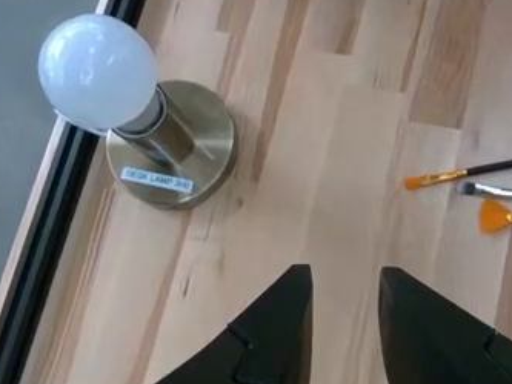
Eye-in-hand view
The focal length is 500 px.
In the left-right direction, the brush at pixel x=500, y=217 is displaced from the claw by 5 inches right.
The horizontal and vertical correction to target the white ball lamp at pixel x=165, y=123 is 4 inches left and 0 inches up.
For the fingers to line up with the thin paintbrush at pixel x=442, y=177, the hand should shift 3 inches right.
